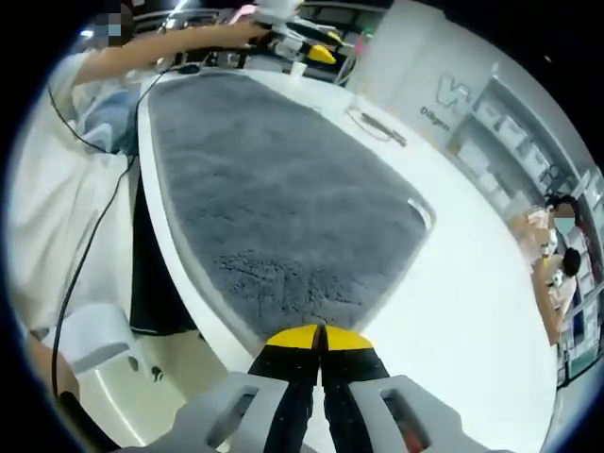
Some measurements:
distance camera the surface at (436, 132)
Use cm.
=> 180 cm.
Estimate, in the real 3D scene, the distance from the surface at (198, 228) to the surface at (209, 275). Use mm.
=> 38 mm.
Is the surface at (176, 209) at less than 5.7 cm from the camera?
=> No.
